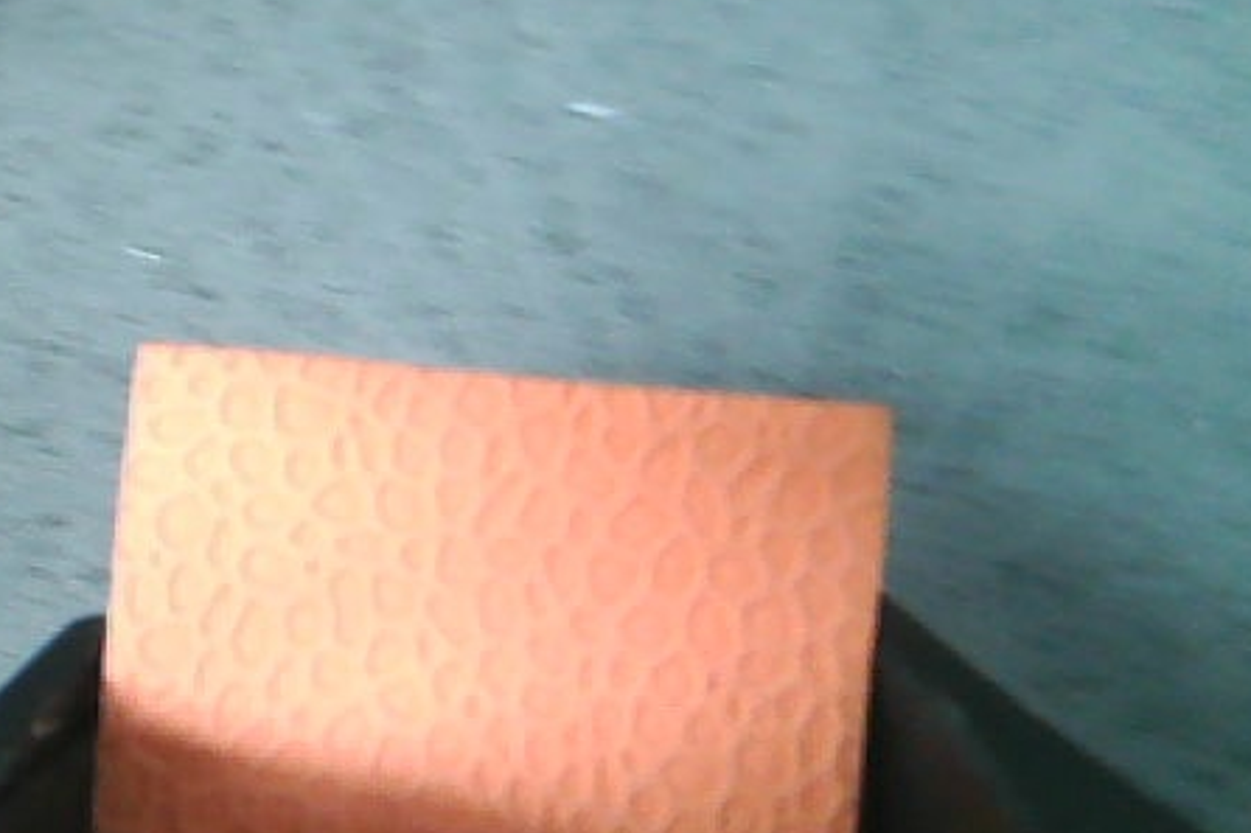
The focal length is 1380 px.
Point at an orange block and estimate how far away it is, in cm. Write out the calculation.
Location: (486, 688)
Edge pixels: (106, 685), (860, 752)
Apparent span = √((860 - 106)² + (752 - 685)²) = 757 px
Actual span ≈ 5.1 cm
Distance from the camera = focal length × actual span / apparent span = 1380 × 5.1 / 757 = 9.3 cm
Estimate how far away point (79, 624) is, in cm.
10.4
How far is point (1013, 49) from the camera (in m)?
0.244
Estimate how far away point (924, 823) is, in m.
0.079
